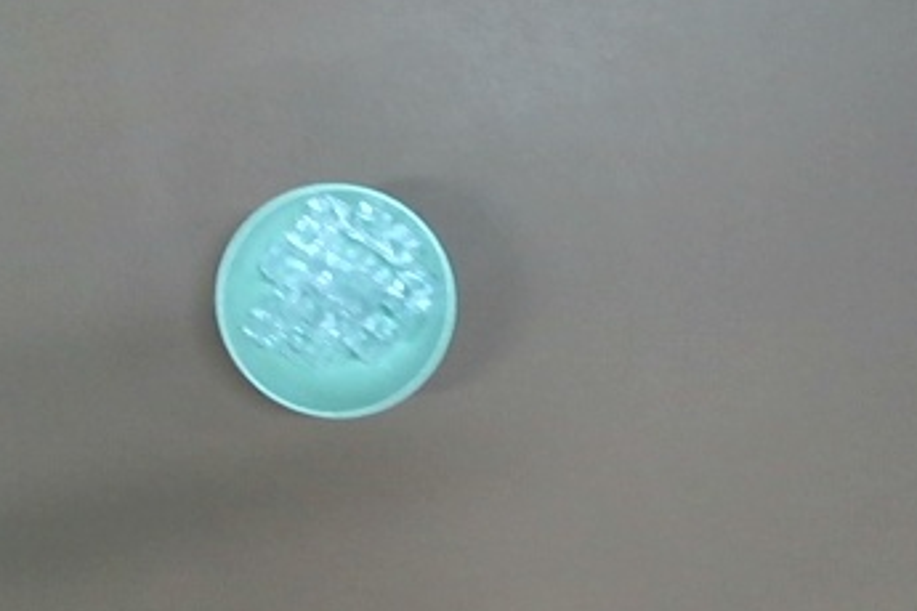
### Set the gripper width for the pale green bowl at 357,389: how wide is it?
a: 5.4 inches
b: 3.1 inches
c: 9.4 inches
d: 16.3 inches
a

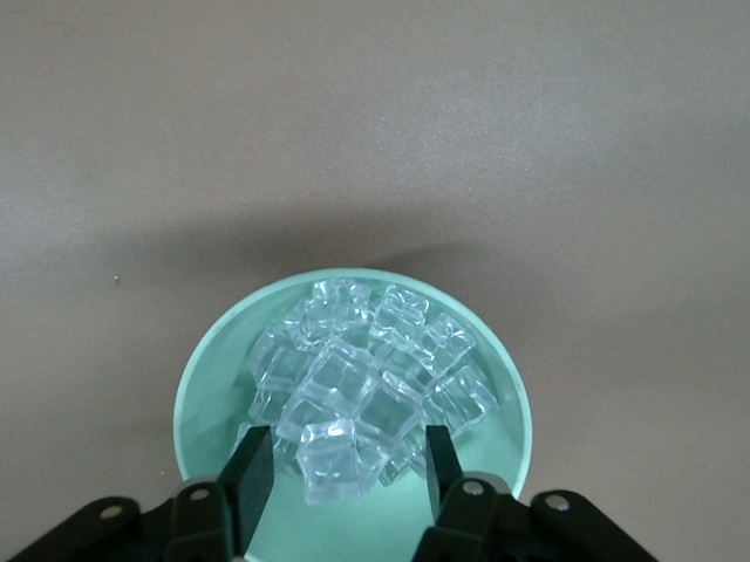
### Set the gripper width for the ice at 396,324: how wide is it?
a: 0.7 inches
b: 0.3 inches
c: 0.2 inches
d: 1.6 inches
a

